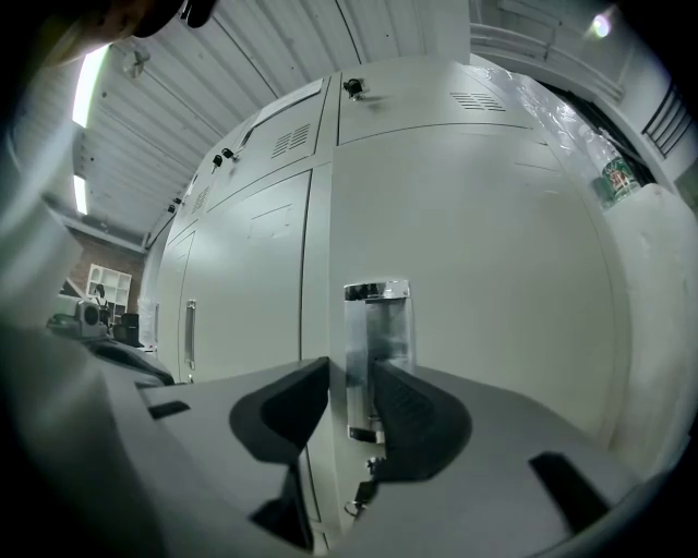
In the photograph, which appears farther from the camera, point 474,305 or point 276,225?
point 276,225

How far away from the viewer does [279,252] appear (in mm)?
156

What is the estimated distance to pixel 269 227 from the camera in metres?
0.170

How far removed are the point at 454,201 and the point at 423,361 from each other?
136mm

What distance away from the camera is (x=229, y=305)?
167mm

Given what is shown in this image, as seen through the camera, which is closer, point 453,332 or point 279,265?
point 453,332

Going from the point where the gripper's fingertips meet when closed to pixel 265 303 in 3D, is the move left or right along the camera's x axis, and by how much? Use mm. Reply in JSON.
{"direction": "left", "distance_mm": 77}

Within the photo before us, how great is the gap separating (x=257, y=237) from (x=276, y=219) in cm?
3.1

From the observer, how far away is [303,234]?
0.151 metres

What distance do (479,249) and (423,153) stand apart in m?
0.112

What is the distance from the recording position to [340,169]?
0.155 meters

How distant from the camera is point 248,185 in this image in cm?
21.8

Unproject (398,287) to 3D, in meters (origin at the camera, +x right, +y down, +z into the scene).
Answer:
(0.035, 0.006, 0.123)

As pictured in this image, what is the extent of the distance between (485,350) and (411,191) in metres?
0.148

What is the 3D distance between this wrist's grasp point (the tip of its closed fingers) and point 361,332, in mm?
24

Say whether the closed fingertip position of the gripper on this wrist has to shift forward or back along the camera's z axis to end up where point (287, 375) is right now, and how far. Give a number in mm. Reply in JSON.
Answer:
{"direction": "back", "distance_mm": 31}

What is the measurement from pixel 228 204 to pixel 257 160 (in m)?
0.093

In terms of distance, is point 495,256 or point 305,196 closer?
point 495,256

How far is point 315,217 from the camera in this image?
0.496ft

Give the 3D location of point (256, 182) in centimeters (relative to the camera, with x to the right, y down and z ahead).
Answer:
(-14.5, -14.8, 20.8)

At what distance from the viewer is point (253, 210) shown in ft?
0.626

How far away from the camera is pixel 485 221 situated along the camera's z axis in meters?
0.116

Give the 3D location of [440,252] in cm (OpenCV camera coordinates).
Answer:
(6.9, -2.2, 12.1)

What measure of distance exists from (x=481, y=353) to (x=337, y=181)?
201 millimetres

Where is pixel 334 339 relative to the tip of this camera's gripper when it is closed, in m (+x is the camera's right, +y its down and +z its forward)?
(-0.008, -0.005, 0.020)
